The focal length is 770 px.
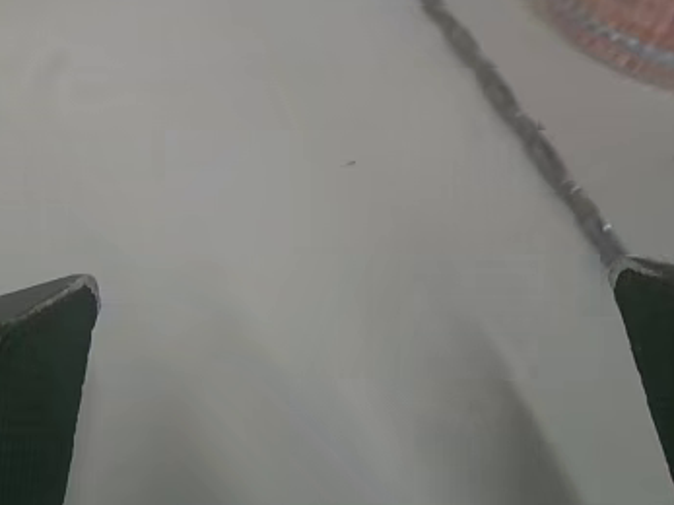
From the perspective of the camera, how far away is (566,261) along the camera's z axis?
0.150m

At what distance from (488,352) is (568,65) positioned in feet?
0.311

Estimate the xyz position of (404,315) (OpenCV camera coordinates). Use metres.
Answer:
(0.012, 0.011, 0.137)

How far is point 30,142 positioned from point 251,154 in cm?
4.5

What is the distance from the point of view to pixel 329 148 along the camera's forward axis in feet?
0.534

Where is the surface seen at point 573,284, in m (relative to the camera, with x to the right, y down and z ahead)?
(0.044, 0.006, 0.146)

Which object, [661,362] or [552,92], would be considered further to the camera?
[552,92]

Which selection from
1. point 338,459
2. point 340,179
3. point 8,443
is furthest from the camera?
point 340,179

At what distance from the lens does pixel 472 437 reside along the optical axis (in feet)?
0.404

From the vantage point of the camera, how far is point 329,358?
0.129 metres

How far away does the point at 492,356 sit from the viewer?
0.134 meters

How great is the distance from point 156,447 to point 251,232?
4.6 centimetres

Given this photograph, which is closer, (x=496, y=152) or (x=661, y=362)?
(x=661, y=362)

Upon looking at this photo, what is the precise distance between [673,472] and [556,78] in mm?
121

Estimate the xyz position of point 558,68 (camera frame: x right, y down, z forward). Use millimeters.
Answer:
(55, -46, 194)

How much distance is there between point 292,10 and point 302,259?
0.083 m

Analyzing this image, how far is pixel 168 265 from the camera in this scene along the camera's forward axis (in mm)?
136

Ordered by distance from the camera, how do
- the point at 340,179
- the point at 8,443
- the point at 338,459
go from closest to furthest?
the point at 8,443 < the point at 338,459 < the point at 340,179

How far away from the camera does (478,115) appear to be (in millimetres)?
177

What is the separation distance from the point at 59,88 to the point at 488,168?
0.312 feet

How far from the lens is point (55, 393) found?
85 millimetres

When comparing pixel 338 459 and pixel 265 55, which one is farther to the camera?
pixel 265 55

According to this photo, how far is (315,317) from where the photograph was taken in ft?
0.438
